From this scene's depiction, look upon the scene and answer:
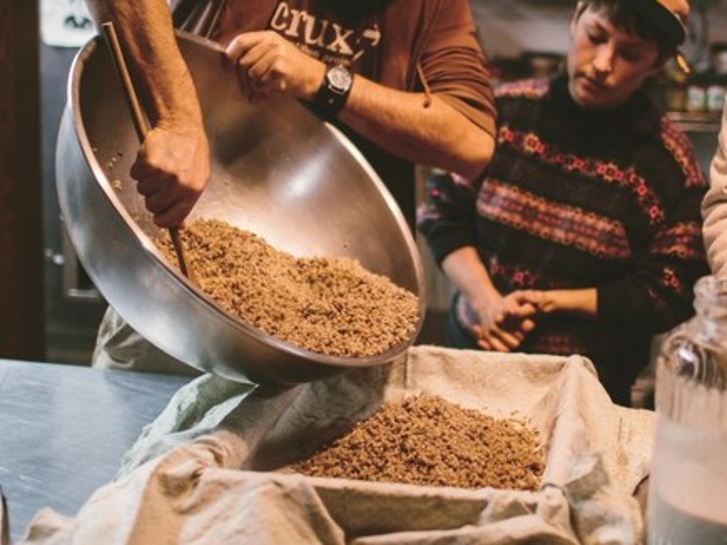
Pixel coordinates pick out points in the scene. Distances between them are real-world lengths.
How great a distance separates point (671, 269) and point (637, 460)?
81cm

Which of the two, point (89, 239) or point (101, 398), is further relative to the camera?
point (101, 398)

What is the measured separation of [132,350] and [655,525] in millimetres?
1072

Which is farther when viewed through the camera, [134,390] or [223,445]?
[134,390]

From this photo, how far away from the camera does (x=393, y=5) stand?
1.83 m

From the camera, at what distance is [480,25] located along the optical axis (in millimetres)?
3985

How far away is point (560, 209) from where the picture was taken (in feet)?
6.95

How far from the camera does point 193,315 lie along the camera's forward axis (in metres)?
1.14

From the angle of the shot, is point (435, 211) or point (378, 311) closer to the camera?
point (378, 311)

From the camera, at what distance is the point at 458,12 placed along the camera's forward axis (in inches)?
74.8

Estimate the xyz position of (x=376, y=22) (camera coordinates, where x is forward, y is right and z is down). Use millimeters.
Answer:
(1827, 22, -411)

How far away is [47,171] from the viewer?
12.3 ft

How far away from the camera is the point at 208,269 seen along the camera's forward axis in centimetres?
142

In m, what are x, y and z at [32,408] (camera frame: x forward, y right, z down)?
(1.55, -0.45, 0.18)

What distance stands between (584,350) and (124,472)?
1035 millimetres

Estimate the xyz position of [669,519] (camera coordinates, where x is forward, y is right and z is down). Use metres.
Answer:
(1.00, 0.28, 0.22)

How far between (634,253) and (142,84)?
1085 mm

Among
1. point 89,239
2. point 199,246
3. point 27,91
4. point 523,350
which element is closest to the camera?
point 89,239

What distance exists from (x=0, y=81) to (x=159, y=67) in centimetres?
245

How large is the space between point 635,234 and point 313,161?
30.4 inches

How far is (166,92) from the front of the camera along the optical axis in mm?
1380

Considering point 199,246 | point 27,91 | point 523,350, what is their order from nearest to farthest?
point 199,246, point 523,350, point 27,91

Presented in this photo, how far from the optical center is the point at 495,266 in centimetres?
218
